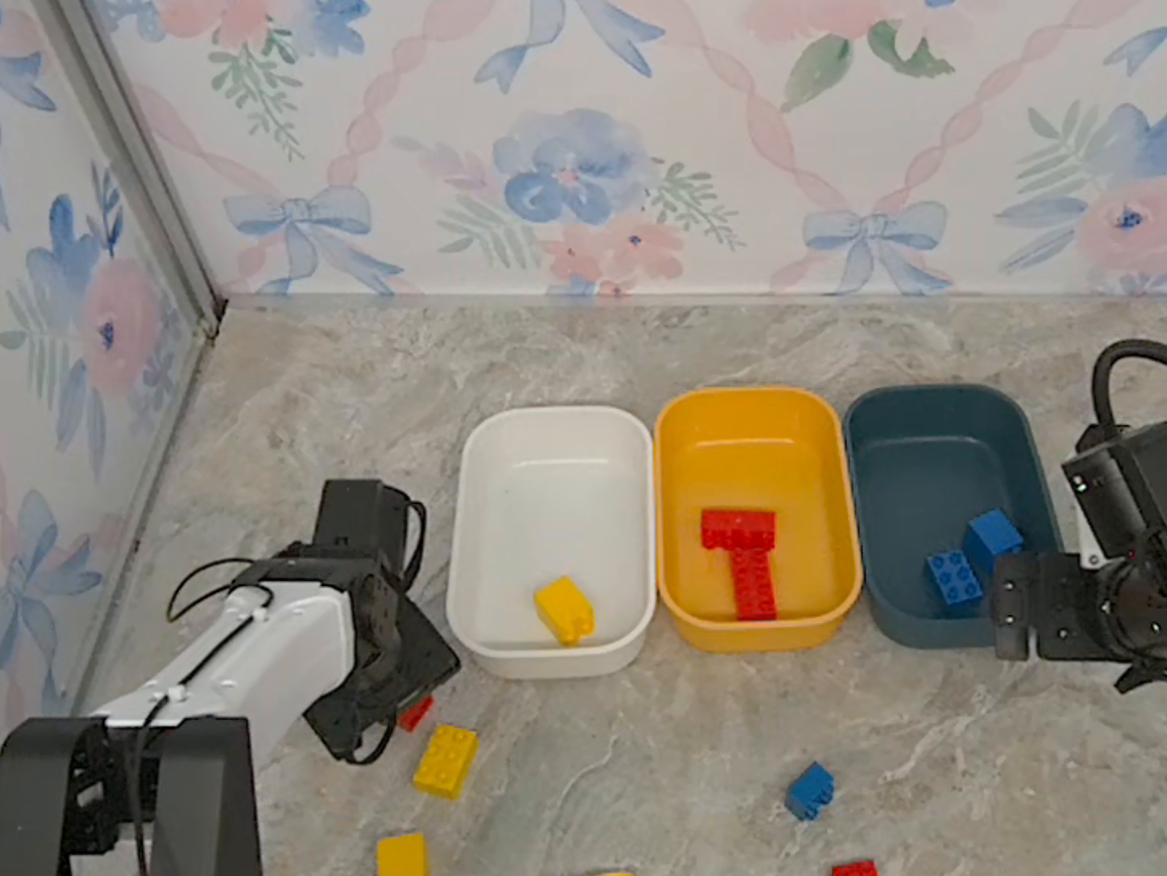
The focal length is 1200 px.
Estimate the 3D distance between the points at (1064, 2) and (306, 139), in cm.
68.7
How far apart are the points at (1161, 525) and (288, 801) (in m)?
0.66
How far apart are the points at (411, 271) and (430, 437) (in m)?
0.21
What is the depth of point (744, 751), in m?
0.93
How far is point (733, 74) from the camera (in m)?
1.07
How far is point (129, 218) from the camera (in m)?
1.13
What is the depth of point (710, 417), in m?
1.07
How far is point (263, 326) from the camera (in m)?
1.22
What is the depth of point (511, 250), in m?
1.22
